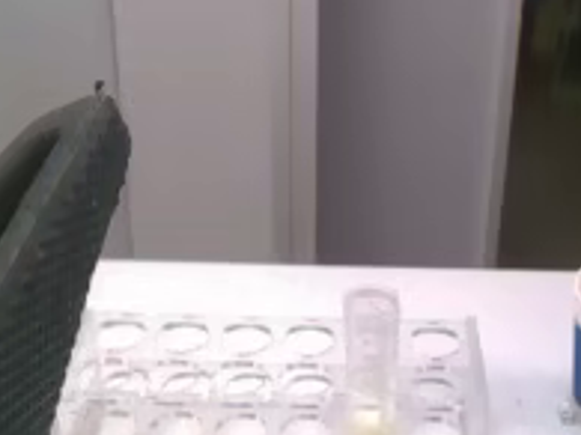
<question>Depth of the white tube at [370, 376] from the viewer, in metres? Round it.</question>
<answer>Roughly 0.5 m.</answer>
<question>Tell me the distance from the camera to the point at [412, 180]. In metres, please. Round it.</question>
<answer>About 1.4 m.</answer>
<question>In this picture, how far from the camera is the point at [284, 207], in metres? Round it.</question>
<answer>About 1.3 m from the camera.</answer>
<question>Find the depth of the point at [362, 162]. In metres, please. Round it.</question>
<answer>Looks like 1.5 m.</answer>
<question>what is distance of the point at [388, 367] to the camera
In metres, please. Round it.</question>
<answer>I'd say 0.5 m.</answer>
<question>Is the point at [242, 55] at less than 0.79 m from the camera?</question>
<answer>No.</answer>
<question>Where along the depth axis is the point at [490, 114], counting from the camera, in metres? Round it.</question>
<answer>The depth is 1.3 m.</answer>
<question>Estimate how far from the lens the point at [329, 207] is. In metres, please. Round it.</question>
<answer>It's 1.6 m away.</answer>
